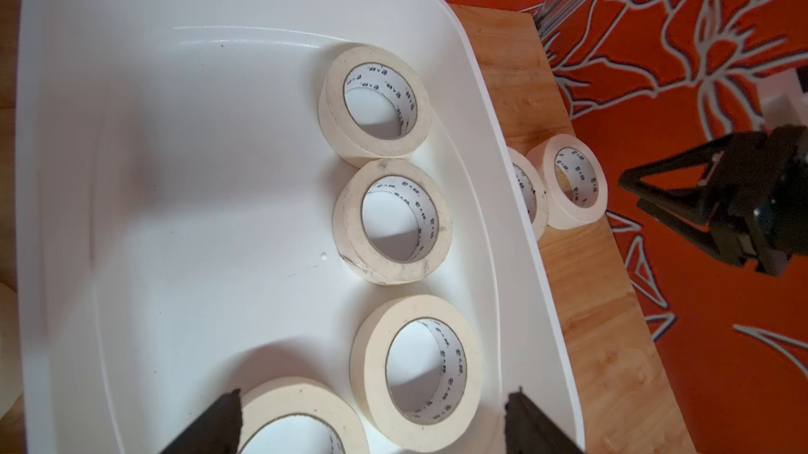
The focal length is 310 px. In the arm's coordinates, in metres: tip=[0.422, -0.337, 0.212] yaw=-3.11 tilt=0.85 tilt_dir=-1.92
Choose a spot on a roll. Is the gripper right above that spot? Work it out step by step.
Roll: at (365, 67)
Spot straight below the gripper: (282, 362)
Gap right in the picture ~ 0.059 m
Gap up in the picture ~ 0.269 m
Picture right, in the arm's axes = (cos(yaw), sin(yaw)) = (cos(-3.11), sin(-3.11)) = (-1.000, -0.032)
Picture up, in the arm's axes = (-sin(yaw), cos(yaw)) = (0.032, -1.000)
Move = gap right * picture right + gap up * picture up = 0.059 * (-1.000, -0.032) + 0.269 * (0.032, -1.000) = (-0.050, -0.271) m
Goal = tip + move = (0.422, -0.337) + (-0.050, -0.271) = (0.372, -0.608) m
Length of the move = sqrt((-0.050)**2 + (-0.271)**2) = 0.276 m
Lined up (within 0.02 m)? 0.276 >= 0.02, so no
